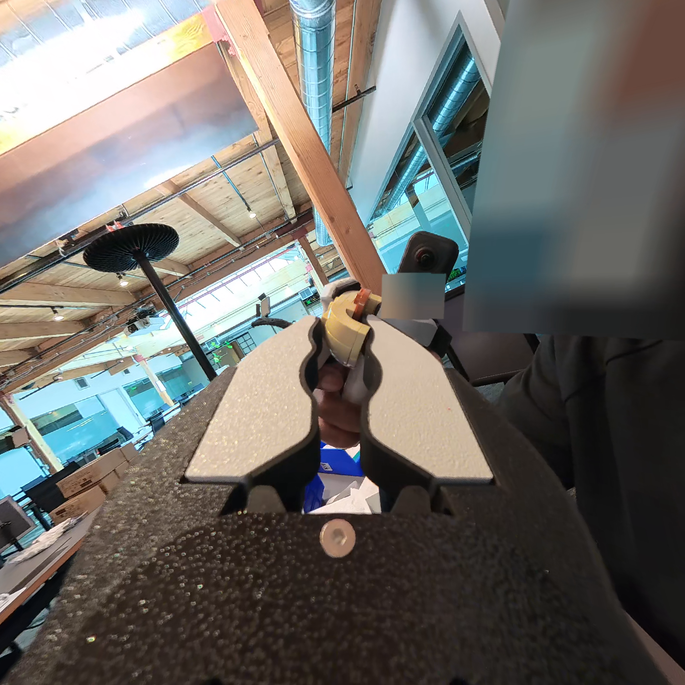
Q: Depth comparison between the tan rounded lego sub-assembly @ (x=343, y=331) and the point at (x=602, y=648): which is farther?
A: The tan rounded lego sub-assembly @ (x=343, y=331) is deeper.
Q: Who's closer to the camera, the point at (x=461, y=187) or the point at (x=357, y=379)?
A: The point at (x=357, y=379), it seems.
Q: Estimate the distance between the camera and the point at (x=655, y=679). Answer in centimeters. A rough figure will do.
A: Depth: 4 centimetres.
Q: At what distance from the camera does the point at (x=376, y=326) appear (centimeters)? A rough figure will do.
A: It's 12 centimetres away.
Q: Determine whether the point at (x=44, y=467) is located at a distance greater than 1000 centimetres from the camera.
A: no
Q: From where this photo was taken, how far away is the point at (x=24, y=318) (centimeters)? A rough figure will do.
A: Approximately 463 centimetres.
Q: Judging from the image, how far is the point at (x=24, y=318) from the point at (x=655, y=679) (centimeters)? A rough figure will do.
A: They're about 693 centimetres apart.
